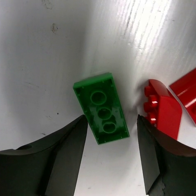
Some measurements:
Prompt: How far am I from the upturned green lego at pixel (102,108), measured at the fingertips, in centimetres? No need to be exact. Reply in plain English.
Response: 2 centimetres from the fingertips.

